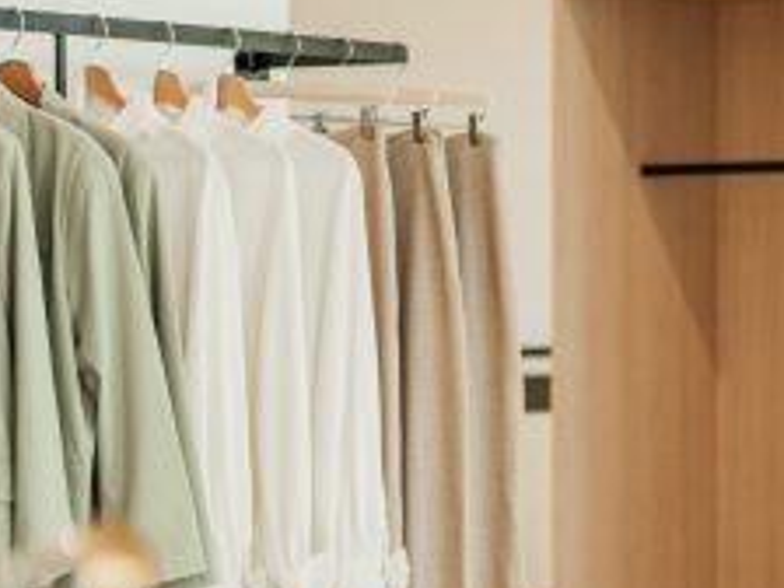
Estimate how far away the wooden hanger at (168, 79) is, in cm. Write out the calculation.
Endpoints: (167, 24), (172, 114)
Real size ≈ 13.3 cm
Size in pixels = √((172 − 167)² + (114 − 24)²) = 90 px
Focal length ≈ 3010 px
Distance from the camera = focal length × real size / size in pixels = 3010 × 13.3 / 90 = 444.8 cm
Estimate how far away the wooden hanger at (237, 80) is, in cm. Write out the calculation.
Endpoints: (240, 29), (243, 120)
Real size ≈ 13.6 cm
Size in pixels = √((243 − 240)² + (120 − 29)²) = 91 px
Distance from the camera = focal length × real size / size in pixels = 3010 × 13.6 / 91 = 449.8 cm
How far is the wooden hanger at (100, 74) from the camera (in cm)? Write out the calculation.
Endpoints: (109, 16), (108, 114)
Real size ≈ 14.3 cm
Size in pixels = √((109 − 108)² + (114 − 16)²) = 98 px
Distance from the camera = focal length × real size / size in pixels = 3010 × 14.3 / 98 = 439.2 cm
